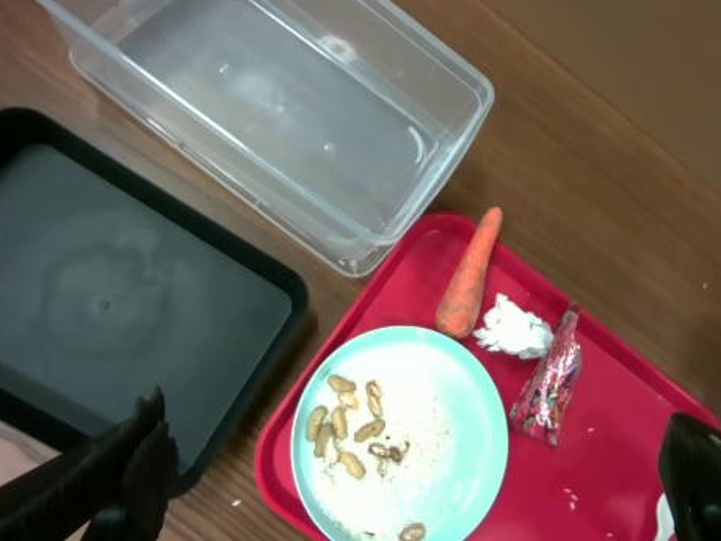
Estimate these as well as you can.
Operator: Looking at a transparency of this image from the side where it reads correctly, is the red snack wrapper to the left or right?
Robot: right
Operator: If a crop mistakenly cut the red snack wrapper out of the photo, which half was kept, right or left?
Robot: left
